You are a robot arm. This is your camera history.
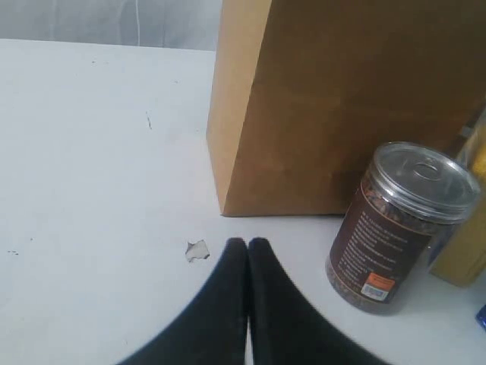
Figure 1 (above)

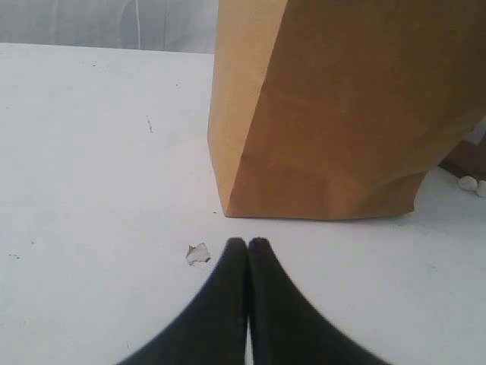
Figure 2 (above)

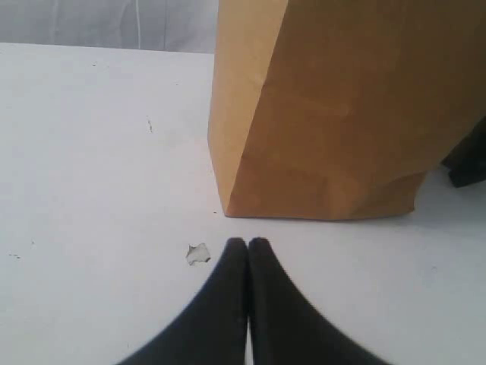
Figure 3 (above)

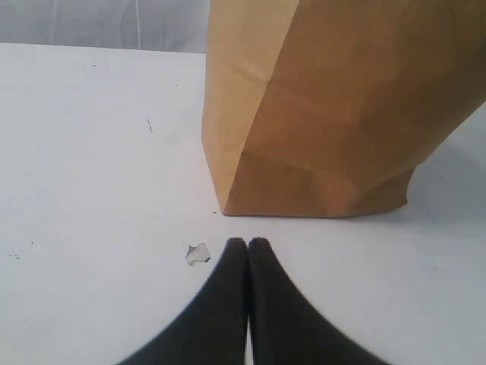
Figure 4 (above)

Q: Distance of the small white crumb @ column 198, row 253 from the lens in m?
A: 0.31
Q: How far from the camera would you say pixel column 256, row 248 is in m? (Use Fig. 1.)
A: 0.11
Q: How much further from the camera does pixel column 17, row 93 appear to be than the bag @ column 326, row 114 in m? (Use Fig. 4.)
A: 0.20
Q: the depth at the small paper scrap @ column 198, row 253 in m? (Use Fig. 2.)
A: 0.33
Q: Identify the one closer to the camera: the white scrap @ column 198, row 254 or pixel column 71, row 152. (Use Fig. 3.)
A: white scrap @ column 198, row 254
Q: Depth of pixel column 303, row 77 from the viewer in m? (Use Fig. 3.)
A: 0.25
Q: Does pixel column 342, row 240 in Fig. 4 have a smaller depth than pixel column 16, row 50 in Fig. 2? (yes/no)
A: Yes
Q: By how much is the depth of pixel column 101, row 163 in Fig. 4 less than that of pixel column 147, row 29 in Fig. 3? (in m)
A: 0.30
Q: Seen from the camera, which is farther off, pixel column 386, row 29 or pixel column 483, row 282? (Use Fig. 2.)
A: pixel column 483, row 282
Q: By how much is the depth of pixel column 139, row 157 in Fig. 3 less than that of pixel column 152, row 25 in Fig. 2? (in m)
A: 0.34
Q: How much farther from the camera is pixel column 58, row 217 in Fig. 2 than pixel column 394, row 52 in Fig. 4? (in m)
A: 0.10
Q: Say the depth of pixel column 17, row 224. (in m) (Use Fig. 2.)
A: 0.33
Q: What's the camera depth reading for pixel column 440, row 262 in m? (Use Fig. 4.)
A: 0.36
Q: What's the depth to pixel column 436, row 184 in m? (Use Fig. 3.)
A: 0.48
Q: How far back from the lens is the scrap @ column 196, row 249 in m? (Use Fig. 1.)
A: 0.33
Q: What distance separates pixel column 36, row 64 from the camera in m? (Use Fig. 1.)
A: 0.56
